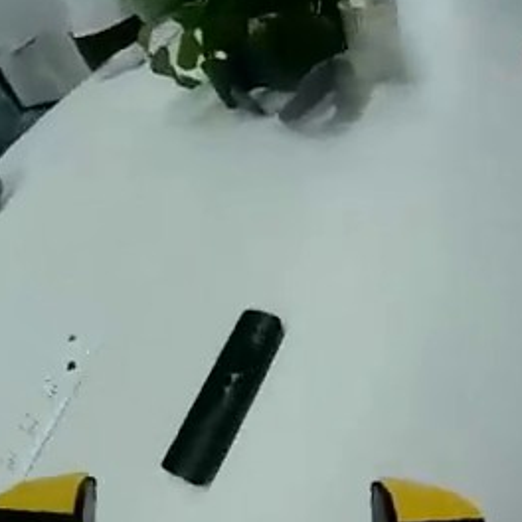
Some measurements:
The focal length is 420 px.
Input: Which border of the image, left or right, is farther from the white remote?
Output: right
Input: If a sheet slid horizontally across the camera's lens and covered the black remote control before the white remote, which side did it come in from, left or right?
Output: right
